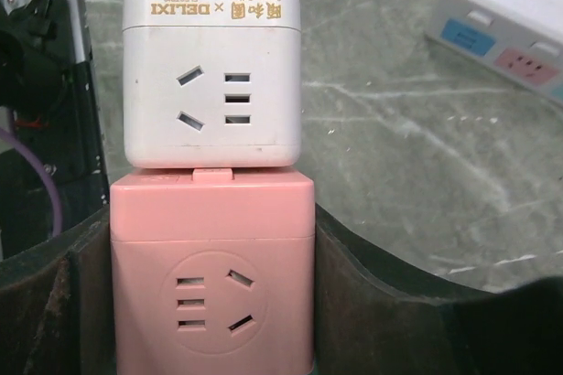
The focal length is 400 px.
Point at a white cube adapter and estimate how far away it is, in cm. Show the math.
Location: (211, 29)
Edge pixels: (124, 74), (299, 74)
Span in pixels = 299 − 124 = 175 px
Physical span ≈ 5.4 cm
Distance from the camera = focal length × physical span / span in pixels = 400 × 5.4 / 175 = 12.3 cm
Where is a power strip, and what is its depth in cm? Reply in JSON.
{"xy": [524, 23], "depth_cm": 23.2}
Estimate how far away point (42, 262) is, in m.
0.09
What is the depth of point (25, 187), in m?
0.39
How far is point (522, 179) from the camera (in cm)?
28.6
